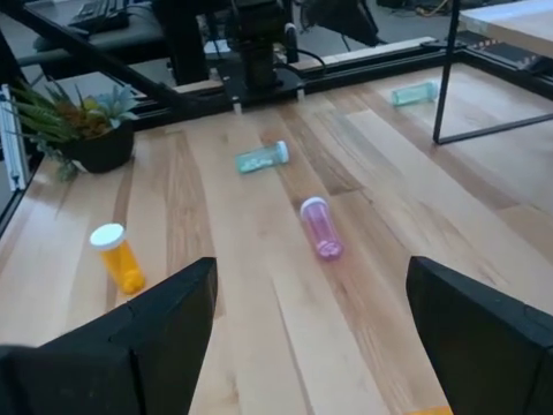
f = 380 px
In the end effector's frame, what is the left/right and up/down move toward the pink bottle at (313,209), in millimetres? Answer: 22 millimetres to the right / 70 millimetres down
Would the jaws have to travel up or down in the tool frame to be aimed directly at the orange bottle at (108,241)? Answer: down
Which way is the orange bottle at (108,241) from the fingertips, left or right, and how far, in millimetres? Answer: 143 millimetres to the left
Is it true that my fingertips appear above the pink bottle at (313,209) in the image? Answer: no
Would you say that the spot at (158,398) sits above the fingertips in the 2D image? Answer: no
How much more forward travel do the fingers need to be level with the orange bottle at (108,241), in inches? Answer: ~6.6 inches
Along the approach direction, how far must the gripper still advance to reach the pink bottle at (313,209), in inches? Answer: ~9.5 inches
